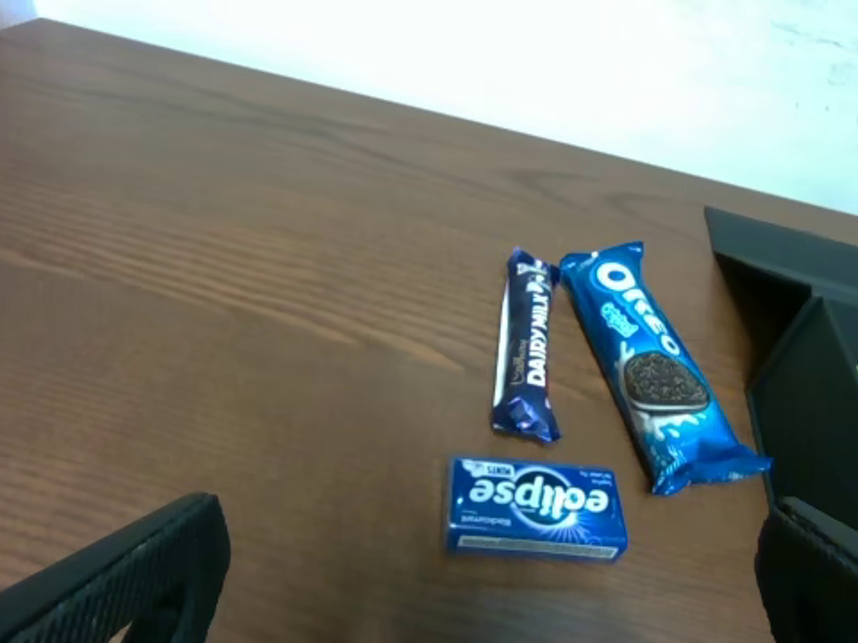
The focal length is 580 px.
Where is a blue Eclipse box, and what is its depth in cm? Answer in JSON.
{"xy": [538, 509], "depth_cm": 24.5}
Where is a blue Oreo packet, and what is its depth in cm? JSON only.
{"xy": [692, 454], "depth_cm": 27.0}
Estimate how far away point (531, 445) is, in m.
0.299
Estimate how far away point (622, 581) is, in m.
0.253
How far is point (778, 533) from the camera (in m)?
0.090
